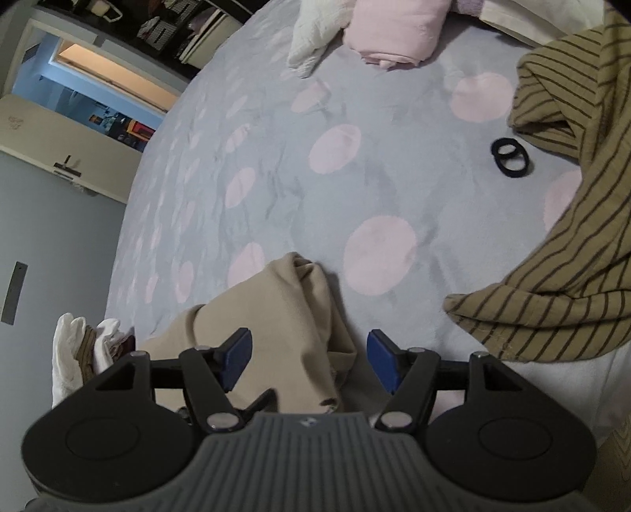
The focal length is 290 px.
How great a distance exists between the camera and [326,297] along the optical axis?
0.787ft

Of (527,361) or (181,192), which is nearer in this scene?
(527,361)

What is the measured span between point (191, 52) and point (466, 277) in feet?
8.659

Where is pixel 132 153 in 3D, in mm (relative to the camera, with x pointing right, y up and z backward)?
(-1727, 1076, -2282)

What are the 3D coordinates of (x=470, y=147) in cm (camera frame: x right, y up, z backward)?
(13.3, 10.0, -21.0)

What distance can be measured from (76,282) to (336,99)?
6.437 ft

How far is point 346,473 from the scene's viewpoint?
4.2 centimetres

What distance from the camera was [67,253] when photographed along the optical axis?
1.477 metres

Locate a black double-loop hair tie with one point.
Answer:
(510, 158)

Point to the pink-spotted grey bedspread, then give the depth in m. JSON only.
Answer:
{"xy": [276, 166], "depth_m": 0.391}

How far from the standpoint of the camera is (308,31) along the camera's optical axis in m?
0.361

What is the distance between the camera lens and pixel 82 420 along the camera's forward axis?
44 mm

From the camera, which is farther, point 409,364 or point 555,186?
point 555,186

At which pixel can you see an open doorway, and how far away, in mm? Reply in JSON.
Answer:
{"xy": [95, 95], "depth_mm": 2378}

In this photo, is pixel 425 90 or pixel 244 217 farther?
pixel 244 217

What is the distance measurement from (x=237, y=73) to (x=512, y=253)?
2.759 ft

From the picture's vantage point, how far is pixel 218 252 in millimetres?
422

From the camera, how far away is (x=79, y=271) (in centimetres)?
151.2

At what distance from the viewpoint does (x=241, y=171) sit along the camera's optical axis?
453 millimetres

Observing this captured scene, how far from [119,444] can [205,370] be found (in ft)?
0.119
